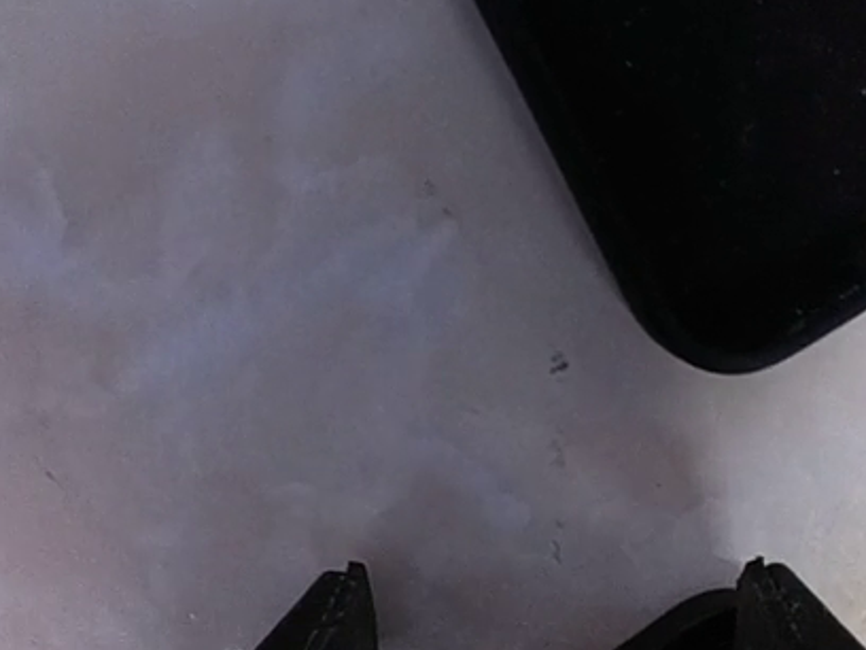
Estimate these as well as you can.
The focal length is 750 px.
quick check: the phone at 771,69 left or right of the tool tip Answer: right
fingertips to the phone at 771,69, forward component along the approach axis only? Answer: 3.8 cm
